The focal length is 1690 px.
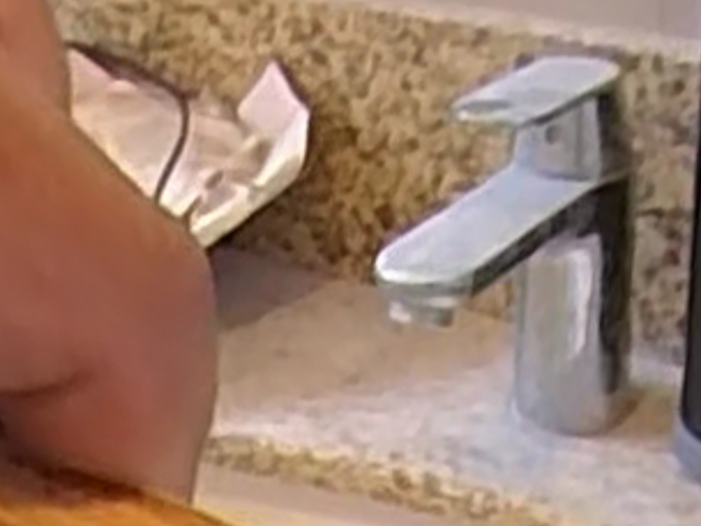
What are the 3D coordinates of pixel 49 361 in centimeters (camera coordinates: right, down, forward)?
(-2.5, 0.8, 14.2)

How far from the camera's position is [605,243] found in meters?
0.674

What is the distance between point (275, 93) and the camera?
82.9cm

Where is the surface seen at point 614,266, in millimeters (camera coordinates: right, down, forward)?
(107, 1, 683)

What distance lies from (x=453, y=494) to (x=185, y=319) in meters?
0.556

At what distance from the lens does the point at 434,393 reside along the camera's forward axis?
0.763m

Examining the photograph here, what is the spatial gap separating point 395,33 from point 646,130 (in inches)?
5.05

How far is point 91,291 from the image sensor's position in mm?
142

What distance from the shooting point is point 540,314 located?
70.3cm

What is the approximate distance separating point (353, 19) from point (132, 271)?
0.652 metres

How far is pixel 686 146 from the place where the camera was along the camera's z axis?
0.724 meters

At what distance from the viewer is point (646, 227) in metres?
0.744

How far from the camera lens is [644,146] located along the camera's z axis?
72.8 cm

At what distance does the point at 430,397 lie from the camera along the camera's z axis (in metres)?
0.760

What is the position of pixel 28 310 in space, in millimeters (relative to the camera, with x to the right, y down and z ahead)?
(-27, 4, 140)
